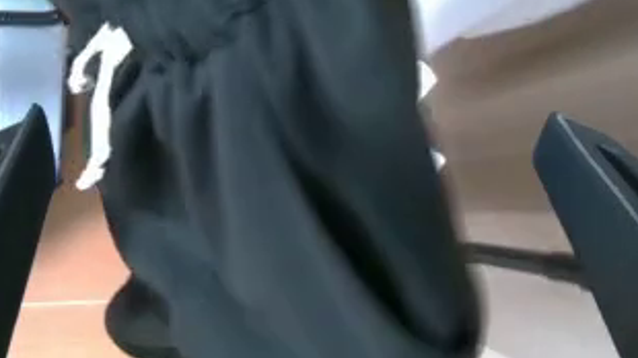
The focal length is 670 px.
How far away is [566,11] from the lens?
0.873 m

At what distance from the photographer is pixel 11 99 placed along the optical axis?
92.5 cm

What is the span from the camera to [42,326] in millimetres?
1164

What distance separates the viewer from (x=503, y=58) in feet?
3.304

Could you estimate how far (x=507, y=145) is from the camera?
1074 mm

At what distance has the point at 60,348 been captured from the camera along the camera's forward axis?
1180 mm

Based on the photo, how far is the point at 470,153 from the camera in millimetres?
1199

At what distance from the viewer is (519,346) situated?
40.11 inches

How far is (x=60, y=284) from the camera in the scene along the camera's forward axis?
46.31 inches
